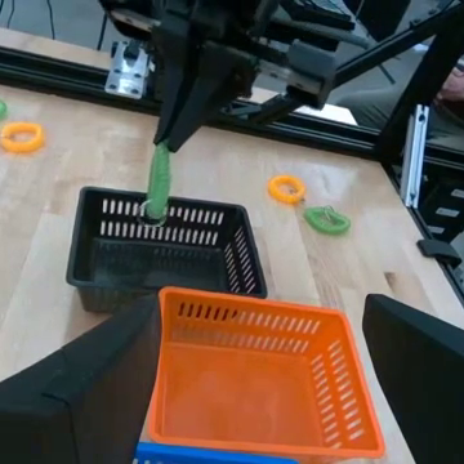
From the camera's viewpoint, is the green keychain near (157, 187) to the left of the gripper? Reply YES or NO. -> YES
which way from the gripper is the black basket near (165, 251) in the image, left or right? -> Left
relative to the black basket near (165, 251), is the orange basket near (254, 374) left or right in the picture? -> Right
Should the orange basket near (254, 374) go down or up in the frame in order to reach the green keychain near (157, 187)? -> Up
